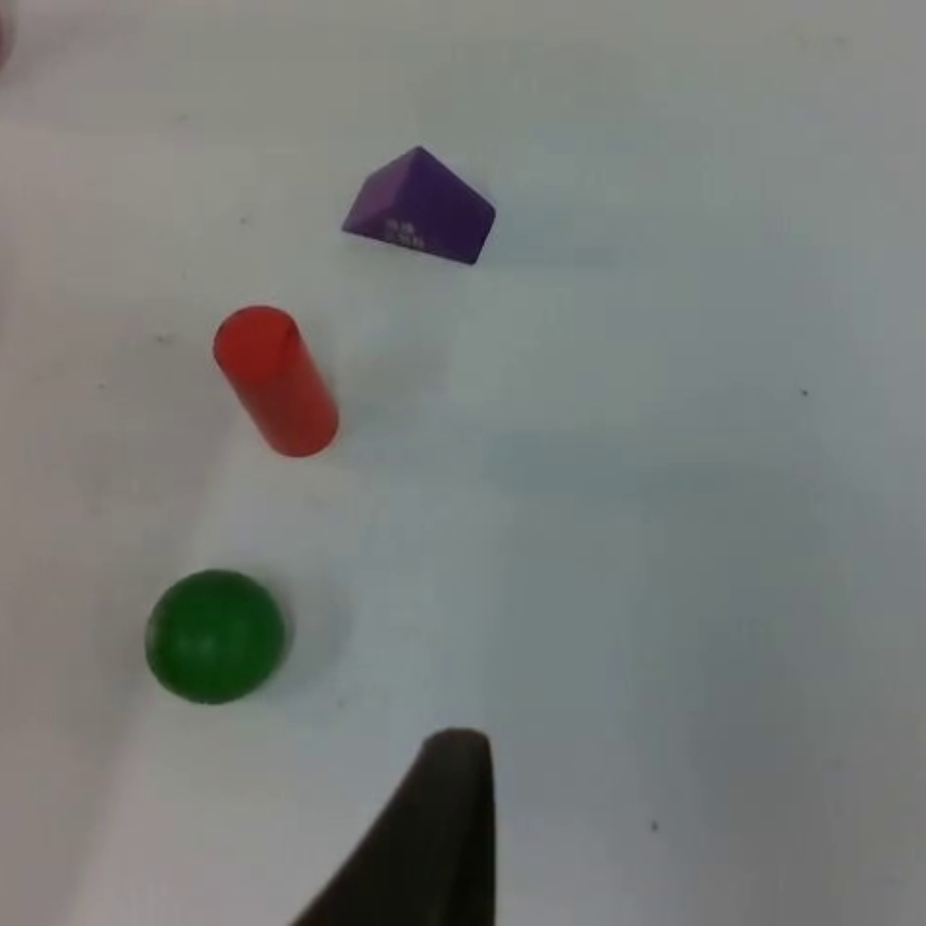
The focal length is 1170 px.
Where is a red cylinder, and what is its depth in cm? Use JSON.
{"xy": [263, 355], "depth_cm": 39.4}
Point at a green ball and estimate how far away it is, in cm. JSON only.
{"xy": [217, 631], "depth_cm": 38.1}
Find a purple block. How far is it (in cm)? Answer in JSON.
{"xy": [413, 203], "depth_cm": 45.8}
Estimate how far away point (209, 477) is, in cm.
44.4
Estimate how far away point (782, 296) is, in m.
0.46
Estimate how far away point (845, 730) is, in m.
0.39
